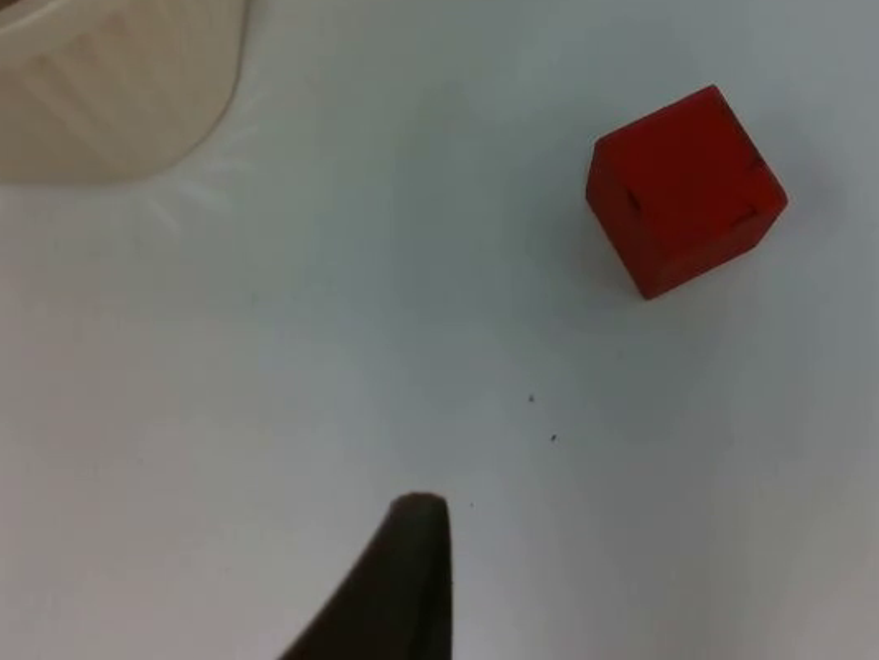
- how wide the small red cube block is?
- Approximately 63 millimeters.
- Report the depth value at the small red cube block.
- Approximately 343 millimeters.
